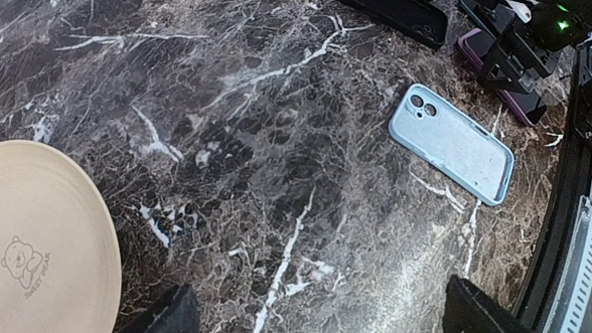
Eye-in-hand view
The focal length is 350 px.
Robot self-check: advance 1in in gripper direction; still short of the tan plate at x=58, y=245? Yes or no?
yes

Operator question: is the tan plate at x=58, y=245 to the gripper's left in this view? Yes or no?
yes

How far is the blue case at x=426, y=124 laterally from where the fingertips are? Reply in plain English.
The lateral move that lines the hand up with the blue case at x=426, y=124 is 11.4cm to the right.

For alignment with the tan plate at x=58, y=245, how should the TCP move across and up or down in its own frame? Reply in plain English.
To line the gripper up with the tan plate at x=58, y=245 in its own frame, it should move 20.3cm to the left and 8.7cm down.

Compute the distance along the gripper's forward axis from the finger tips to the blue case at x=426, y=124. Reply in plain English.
In the pointing direction, the distance still to close between the jaws and the blue case at x=426, y=124 is 25.8cm.

